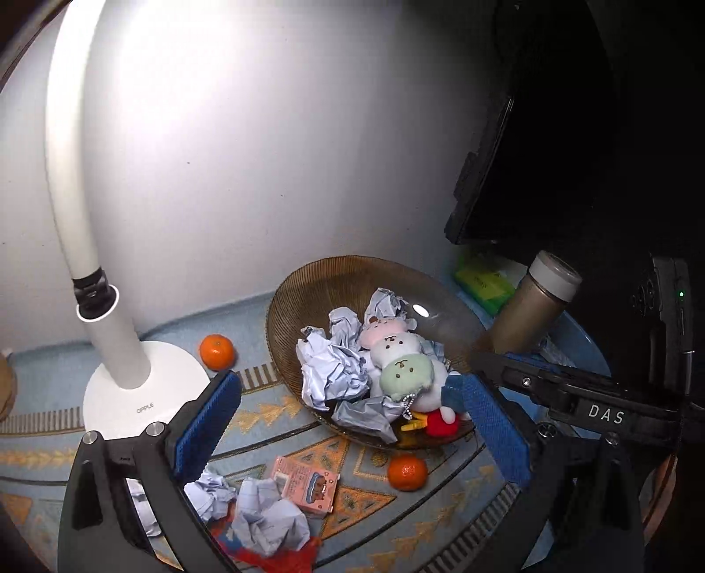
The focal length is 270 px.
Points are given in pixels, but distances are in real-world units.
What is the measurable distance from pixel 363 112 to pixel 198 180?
0.182 meters

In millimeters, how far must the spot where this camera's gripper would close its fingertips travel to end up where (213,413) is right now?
70

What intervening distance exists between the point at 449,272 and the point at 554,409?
19.35 inches

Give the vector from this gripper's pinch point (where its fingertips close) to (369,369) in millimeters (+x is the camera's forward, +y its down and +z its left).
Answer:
(114, 34, -18)

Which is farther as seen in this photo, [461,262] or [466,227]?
[461,262]

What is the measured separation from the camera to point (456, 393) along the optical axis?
226 mm

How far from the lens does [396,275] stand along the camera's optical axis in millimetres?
395

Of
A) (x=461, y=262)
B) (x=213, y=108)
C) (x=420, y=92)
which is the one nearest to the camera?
(x=213, y=108)

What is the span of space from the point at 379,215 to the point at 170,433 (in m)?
0.345

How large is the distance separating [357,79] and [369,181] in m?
0.128

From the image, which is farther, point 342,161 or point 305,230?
point 305,230

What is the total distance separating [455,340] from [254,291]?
27.6 centimetres

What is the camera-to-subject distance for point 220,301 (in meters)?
0.307

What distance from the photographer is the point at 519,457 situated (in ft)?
0.189

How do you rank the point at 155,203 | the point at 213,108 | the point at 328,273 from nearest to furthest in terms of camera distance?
the point at 213,108 < the point at 155,203 < the point at 328,273

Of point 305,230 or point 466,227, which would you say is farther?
point 305,230

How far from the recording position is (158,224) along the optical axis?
8.11 inches

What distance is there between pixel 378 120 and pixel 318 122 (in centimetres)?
7.3

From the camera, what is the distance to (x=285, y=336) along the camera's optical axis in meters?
0.293

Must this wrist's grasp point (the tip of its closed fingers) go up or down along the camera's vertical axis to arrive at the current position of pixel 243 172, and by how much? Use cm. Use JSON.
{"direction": "up", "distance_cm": 15.1}

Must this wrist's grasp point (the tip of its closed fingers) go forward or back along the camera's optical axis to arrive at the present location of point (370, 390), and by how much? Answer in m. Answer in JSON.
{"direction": "forward", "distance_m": 0.104}

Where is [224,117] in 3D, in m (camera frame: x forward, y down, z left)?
(0.179, -0.153, 0.108)

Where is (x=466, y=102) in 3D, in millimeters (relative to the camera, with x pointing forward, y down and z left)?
(287, -271, -166)

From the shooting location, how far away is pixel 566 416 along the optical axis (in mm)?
86

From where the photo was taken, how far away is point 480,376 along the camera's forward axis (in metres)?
0.100

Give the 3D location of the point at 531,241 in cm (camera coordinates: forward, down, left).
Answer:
(35.4, -8.4, -28.9)

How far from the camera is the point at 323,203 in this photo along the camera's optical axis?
0.299 metres
